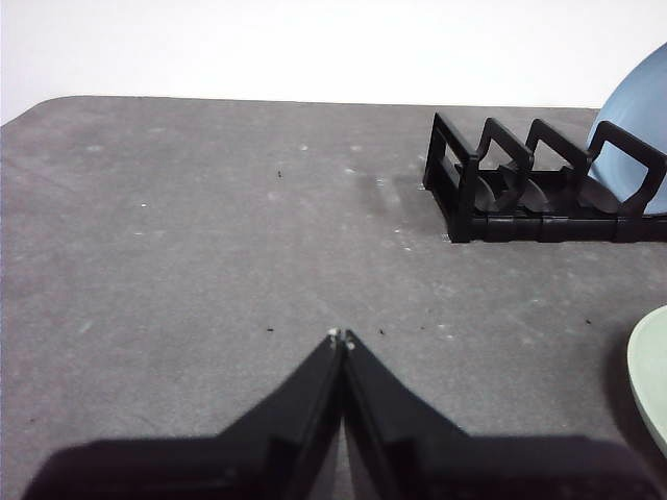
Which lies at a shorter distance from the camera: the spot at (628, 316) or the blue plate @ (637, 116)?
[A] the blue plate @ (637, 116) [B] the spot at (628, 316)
[B]
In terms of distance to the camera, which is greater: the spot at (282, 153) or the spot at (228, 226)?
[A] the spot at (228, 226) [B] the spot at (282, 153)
[B]
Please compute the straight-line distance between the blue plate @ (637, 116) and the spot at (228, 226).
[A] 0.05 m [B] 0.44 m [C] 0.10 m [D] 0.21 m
[B]
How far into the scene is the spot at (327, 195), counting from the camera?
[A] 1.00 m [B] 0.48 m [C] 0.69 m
[B]
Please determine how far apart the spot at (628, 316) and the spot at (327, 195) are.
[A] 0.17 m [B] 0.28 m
[B]
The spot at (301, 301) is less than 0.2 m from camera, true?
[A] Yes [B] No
[B]
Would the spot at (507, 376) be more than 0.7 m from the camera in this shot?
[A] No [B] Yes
[A]
